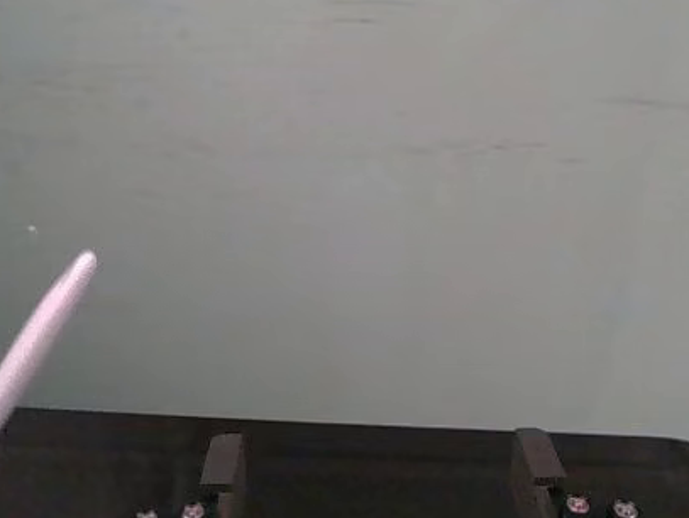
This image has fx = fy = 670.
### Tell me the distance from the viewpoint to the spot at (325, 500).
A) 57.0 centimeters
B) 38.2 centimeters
B)

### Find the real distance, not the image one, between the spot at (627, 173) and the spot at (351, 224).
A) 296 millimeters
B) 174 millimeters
A)

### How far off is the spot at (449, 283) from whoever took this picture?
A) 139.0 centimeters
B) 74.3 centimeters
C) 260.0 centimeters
B)

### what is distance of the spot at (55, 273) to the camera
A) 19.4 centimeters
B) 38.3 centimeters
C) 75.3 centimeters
C)

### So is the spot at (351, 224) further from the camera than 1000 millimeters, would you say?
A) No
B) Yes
A)

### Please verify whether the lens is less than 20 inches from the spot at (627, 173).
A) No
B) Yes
A)

